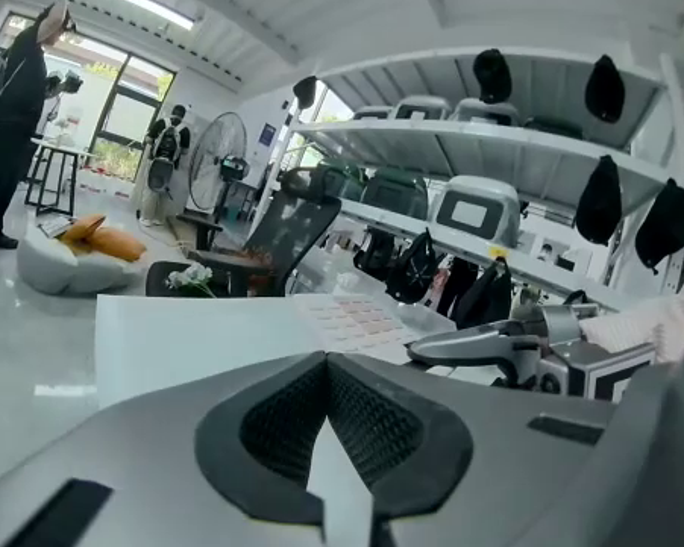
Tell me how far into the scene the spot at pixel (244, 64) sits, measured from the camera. 258.4cm or so.
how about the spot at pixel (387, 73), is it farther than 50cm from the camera yes
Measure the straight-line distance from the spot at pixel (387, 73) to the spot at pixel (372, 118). ~29.8cm
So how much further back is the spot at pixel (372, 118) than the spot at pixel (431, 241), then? Roughly 37.9cm.
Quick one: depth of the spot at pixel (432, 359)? It's about 19.3cm away.
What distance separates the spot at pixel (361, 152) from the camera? Somewhere near 143.1cm.
